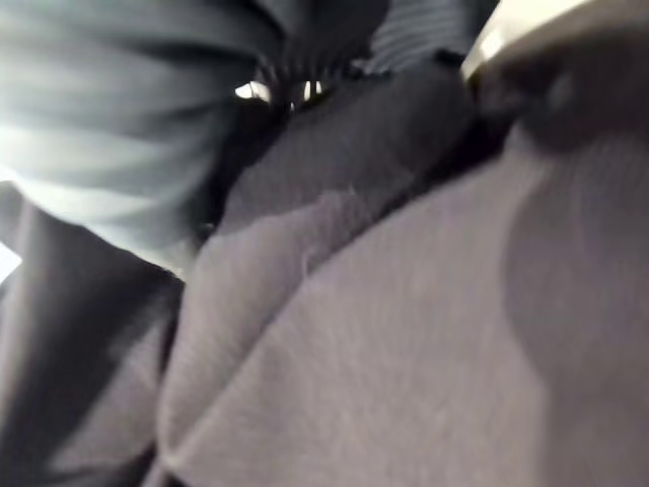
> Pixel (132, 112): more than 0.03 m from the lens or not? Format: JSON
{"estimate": true}
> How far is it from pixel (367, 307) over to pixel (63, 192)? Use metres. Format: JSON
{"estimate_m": 0.070}
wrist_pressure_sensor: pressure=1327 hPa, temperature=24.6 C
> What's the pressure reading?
The pressure reading is 1327 hPa.
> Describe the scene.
This is a blurry close-up dominated by dark grey-brown cloth with folds and shadows. A pale bluish-green, folded material fills the upper left, and a few small bright spots show near the top. The surroundings are mostly hidden.
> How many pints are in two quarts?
Four pints
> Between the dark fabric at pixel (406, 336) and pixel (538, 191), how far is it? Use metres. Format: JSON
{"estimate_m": 0.039}
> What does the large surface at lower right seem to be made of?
Soft woven fabric
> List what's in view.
Dark grey-brown cloth, pale teal folded material, ribbed dark material, small bright spots
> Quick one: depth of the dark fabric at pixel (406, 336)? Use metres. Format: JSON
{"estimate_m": 0.059}
